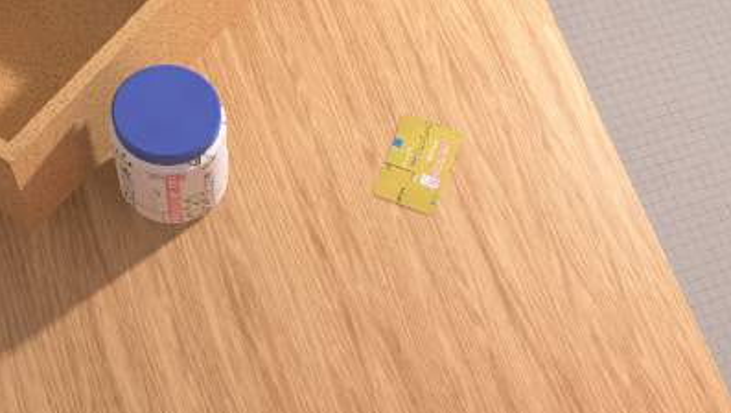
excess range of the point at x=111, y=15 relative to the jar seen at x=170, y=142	173 millimeters
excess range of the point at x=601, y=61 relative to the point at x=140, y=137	1143 millimeters
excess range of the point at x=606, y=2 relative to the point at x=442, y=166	1054 millimeters
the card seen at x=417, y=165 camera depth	1108 millimeters
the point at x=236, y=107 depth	1117 millimeters
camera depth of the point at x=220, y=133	995 millimeters
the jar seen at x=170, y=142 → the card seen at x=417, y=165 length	235 millimeters
